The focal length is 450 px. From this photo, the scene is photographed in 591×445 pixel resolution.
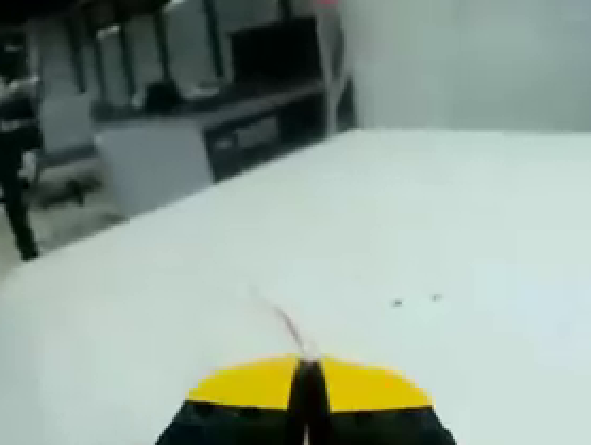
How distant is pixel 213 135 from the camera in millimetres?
2273

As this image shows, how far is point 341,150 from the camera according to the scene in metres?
0.930

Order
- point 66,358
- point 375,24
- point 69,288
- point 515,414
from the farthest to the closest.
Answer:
point 375,24 > point 69,288 > point 66,358 > point 515,414

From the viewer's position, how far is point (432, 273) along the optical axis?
41.5cm

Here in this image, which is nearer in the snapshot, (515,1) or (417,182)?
(417,182)

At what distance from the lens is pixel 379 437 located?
3.02 inches

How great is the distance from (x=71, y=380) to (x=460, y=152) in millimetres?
704

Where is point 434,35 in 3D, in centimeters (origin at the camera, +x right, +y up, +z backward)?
(87.4, 113.5, -252.8)

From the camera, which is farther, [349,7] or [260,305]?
[349,7]

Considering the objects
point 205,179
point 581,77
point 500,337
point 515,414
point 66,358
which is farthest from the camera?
point 205,179

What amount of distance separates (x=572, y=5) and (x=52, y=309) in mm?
2925

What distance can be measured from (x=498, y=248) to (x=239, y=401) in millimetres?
404

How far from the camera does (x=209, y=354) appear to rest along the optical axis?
0.354 metres

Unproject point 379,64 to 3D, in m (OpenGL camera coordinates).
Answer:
(0.557, 1.020, -2.796)

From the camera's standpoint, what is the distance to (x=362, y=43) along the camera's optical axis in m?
2.800

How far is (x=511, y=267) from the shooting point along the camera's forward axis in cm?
39.1

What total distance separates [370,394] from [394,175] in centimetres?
64.9

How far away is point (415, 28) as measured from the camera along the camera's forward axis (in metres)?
2.571

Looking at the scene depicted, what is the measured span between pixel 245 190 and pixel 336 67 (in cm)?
236.0

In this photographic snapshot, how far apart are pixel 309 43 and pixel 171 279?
2866mm

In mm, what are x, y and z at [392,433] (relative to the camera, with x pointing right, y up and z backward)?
(18, -40, -78)

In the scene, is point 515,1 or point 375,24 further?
point 375,24

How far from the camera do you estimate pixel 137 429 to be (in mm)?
276
